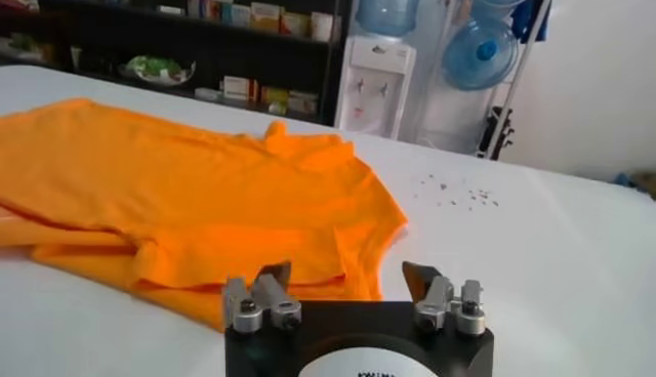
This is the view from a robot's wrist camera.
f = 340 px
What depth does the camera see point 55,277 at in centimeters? around 25.0 cm
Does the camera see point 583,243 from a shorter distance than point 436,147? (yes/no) yes
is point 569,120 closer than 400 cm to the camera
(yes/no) yes
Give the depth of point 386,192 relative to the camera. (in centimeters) around 41.7 cm
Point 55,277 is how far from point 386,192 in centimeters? around 32.6 cm
